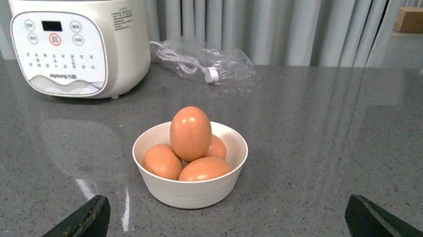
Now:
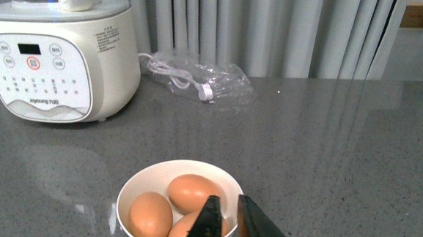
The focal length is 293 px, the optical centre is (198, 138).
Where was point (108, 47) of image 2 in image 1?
[122, 27]
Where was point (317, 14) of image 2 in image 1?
[317, 4]
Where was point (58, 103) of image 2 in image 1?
[76, 78]
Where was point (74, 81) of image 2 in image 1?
[91, 56]
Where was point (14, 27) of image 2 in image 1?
[39, 5]
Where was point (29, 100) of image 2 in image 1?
[50, 75]
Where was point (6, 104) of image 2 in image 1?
[28, 80]
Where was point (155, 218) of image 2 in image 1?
[167, 160]
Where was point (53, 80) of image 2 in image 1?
[72, 56]
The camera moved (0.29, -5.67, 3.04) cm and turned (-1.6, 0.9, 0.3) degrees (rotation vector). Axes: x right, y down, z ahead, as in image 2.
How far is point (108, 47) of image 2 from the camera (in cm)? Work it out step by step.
Match in image 1: (122, 27)
Lens distortion: small
With the camera's turn undone = (122, 27) rotated by (1.6, -0.9, -0.3) degrees = (116, 17)
Parallax in y = 17 - 47 = -30 px
Pixels from centre = 17 - 138 = -121 px
Depth = (focal length * move down - pixels from centre * move ahead) / parallax = (293 * (-5.67) - (-121) * 3.04) / (-30) = (-1661.31 - (-367.84)) / (-30) = -1293.47 / (-30) = 43.1 cm
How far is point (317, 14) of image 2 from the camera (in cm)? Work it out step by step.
Match in image 1: (317, 4)
Lens distortion: small
With the camera's turn undone = (317, 4) rotated by (1.6, -0.9, -0.3) degrees = (312, -6)
Parallax in y = -6 - 14 = -20 px
Pixels from centre = -6 - 138 = -144 px
Depth = (focal length * move down - pixels from centre * move ahead) / parallax = (293 * (-5.67) - (-144) * 3.04) / (-20) = (-1661.31 - (-437.76)) / (-20) = -1223.55 / (-20) = 61.2 cm
